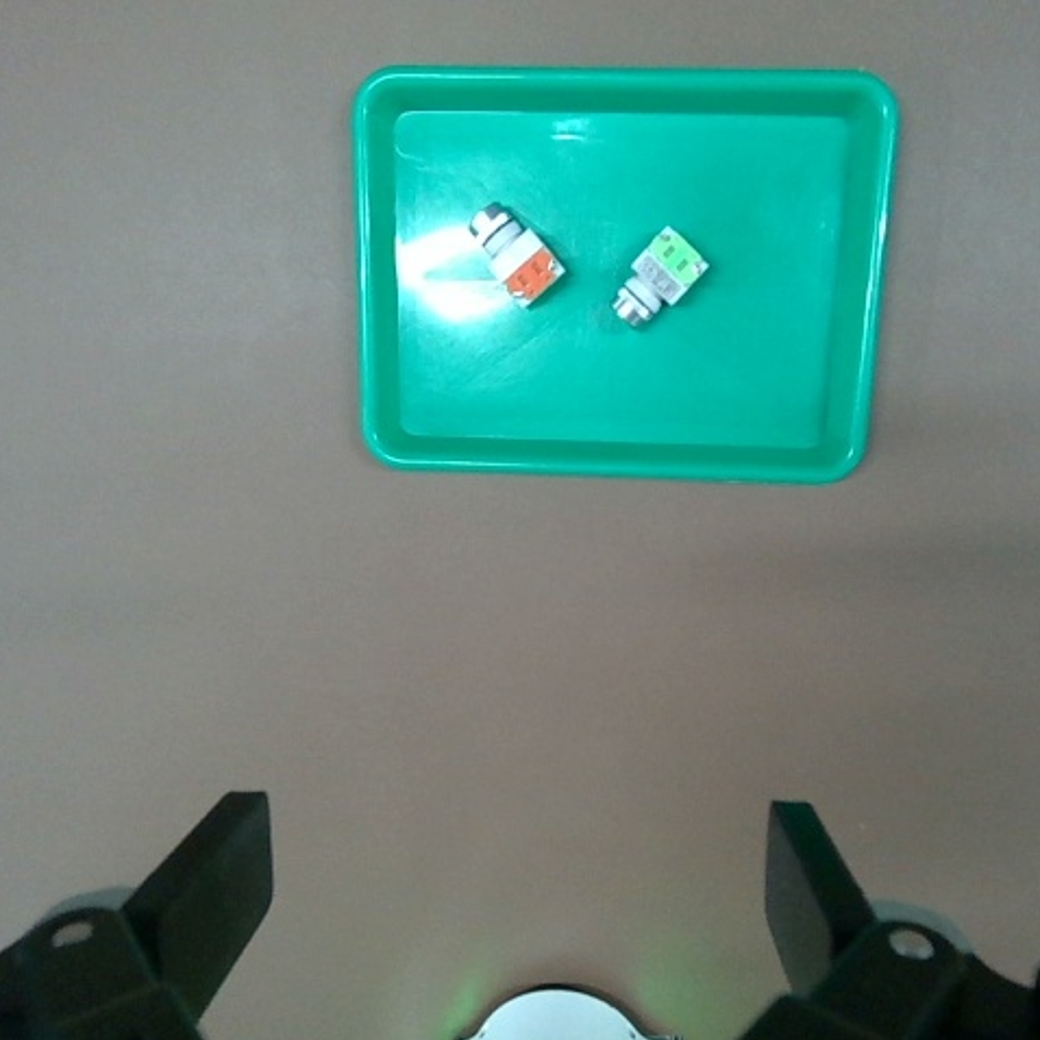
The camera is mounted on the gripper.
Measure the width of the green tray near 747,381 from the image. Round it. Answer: About 0.33 metres.
